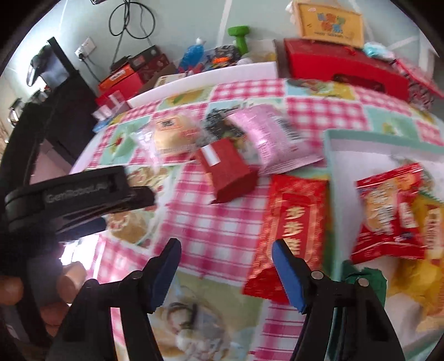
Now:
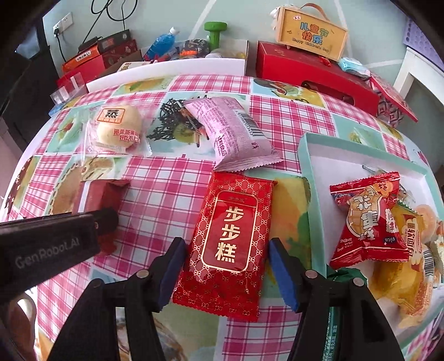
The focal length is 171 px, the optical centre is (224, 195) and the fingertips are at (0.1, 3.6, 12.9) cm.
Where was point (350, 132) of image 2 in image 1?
[383, 123]
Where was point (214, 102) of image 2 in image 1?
[254, 111]
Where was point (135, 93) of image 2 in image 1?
[179, 106]
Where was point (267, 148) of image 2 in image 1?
[306, 149]
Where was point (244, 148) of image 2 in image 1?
[286, 152]
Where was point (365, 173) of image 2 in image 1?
[394, 164]
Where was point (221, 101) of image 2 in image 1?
[260, 109]
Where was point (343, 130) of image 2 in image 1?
[376, 121]
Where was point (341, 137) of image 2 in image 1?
[374, 128]
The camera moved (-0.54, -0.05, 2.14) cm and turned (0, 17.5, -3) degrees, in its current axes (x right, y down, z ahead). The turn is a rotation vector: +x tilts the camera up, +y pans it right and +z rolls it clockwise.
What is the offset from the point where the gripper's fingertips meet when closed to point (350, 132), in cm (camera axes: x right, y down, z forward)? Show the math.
Same point in image 1: (383, 123)
Lens distortion: too large to triangulate
Depth by eye ≈ 18.5 cm
Right of the camera ≈ 18.2 cm
Down from the camera ≈ -9.1 cm
From the fingertips = (right, down, depth) - fingertips = (18.2, -9.1, 18.5) - (0.1, 3.6, 12.9) = (18.1, -12.7, 5.6) cm
If I closed now, would that point be between the fingertips? no
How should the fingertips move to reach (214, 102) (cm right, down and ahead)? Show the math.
Same point in image 1: (254, 111)
Lens distortion: too large to triangulate
Depth by eye ≈ 15.1 cm
Right of the camera ≈ -1.0 cm
Down from the camera ≈ -9.2 cm
From the fingertips = (right, down, depth) - fingertips = (-1.0, -9.2, 15.1) - (0.1, 3.6, 12.9) = (-1.1, -12.8, 2.2) cm
If I closed now, would that point be between the fingertips? no
